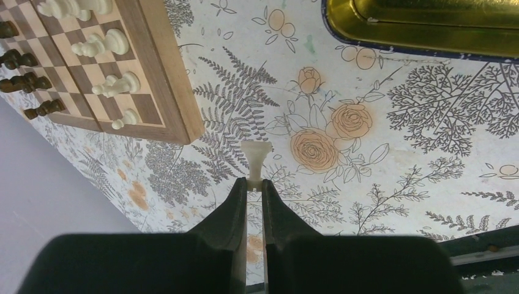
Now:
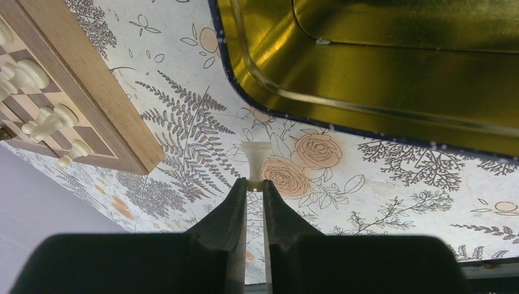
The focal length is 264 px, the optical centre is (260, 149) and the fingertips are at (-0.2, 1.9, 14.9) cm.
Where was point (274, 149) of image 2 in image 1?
[311, 120]
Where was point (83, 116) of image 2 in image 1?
[146, 83]
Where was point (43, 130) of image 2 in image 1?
[113, 88]
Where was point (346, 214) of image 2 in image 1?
[367, 187]
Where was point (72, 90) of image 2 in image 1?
[147, 57]
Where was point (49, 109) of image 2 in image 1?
[115, 76]
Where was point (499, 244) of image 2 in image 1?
[502, 212]
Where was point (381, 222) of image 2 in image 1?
[399, 194]
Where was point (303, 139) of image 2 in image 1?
[339, 110]
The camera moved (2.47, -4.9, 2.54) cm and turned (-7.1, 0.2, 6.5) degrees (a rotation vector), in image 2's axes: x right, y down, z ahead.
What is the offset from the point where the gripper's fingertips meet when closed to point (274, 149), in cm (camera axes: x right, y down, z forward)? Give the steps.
Same point in image 1: (311, 120)
Lens distortion: small
Without the rotation = (311, 120) rotated by (7.1, -0.2, -6.5) degrees = (306, 81)
Disparity in y = 81 − 149 = -68 px
Pixels from centre = 81 − 149 = -68 px
Depth = (focal length × move down − pixels from centre × move ahead) ÷ disparity = (264 × (-4.9) − (-68) × 2.54) ÷ (-68) = (-1293.6 − (-172.72)) ÷ (-68) = -1120.88 ÷ (-68) = 16.5 cm
Right of the camera = (x − centre x) × depth ÷ focal length = (274 − 260) × 16.5 ÷ 264 = 0.9 cm
Down from the camera = (y − centre y) × depth ÷ focal length = (149 − 149) × 16.5 ÷ 264 = 0.0 cm
Offset = (right, down, depth) − fingertips = (0.9, 0.0, 16.5) − (-0.2, 1.9, 14.9) = (1.1, -1.9, 1.6) cm
Is that point where the fingertips would close? no
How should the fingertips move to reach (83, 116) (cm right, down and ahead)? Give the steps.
Same point in image 1: (146, 83)
Lens distortion: small
Without the rotation = (146, 83) rotated by (7.1, -0.2, -6.5) degrees = (132, 61)
Disparity in y = 61 − 116 = -55 px
Pixels from centre = 61 − 149 = -88 px
Depth = (focal length × move down − pixels from centre × move ahead) ÷ disparity = (264 × (-4.9) − (-88) × 2.54) ÷ (-55) = (-1293.6 − (-223.52)) ÷ (-55) = -1070.08 ÷ (-55) = 19.5 cm
Right of the camera ≈ -13.3 cm
Down from the camera ≈ -2.5 cm
Offset = (right, down, depth) − fingertips = (-13.3, -2.5, 19.5) − (-0.2, 1.9, 14.9) = (-13.1, -4.4, 4.6) cm
Is that point where the fingertips would close? no
